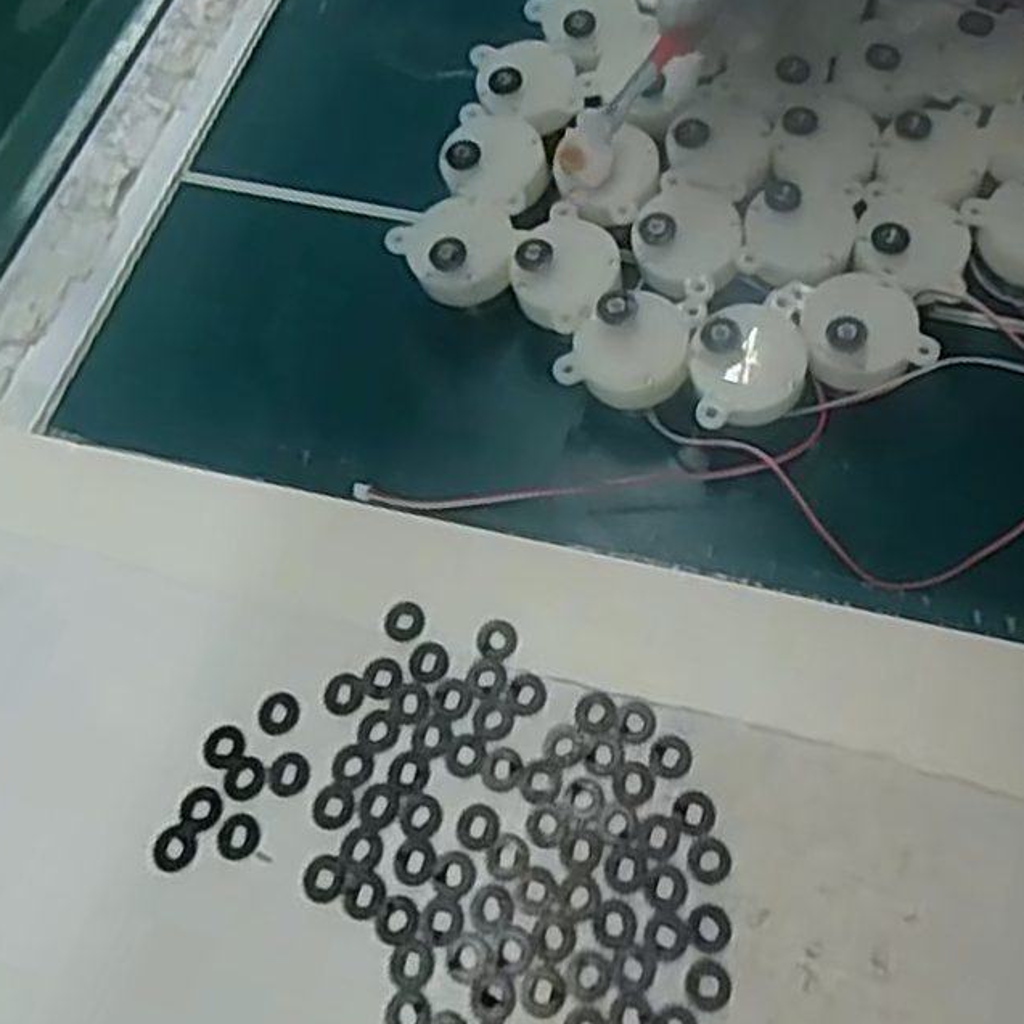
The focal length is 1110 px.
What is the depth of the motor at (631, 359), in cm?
31.4
